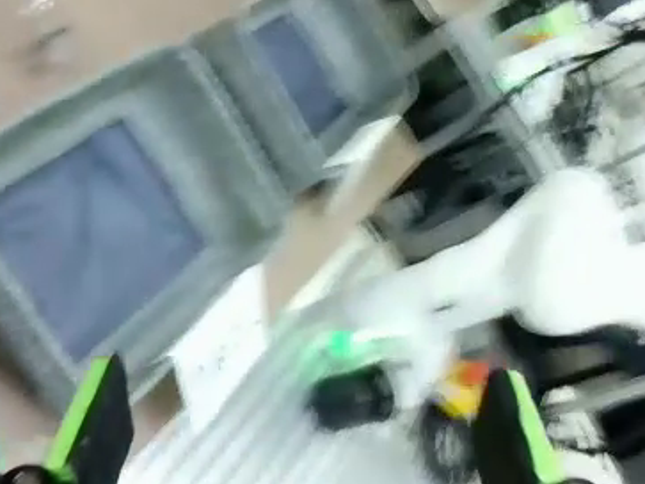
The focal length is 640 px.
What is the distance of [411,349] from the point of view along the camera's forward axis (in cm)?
82.8

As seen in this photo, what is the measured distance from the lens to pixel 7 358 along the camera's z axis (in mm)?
436

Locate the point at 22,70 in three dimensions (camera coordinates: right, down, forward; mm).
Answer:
(-272, -158, 526)

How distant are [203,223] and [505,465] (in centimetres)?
51.1

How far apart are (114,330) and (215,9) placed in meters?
0.43

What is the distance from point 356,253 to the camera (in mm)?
908

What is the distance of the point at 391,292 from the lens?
809mm

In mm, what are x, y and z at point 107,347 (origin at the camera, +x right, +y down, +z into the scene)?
(-175, 87, 499)

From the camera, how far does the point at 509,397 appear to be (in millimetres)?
122

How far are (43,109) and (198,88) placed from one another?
0.17 meters

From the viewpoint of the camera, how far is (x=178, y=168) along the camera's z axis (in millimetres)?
584

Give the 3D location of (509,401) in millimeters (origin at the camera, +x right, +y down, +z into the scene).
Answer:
(37, 31, 121)

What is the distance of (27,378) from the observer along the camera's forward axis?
16.99 inches

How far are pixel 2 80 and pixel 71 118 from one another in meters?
0.08

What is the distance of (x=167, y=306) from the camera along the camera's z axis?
54.9cm

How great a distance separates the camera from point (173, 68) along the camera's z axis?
1.811ft
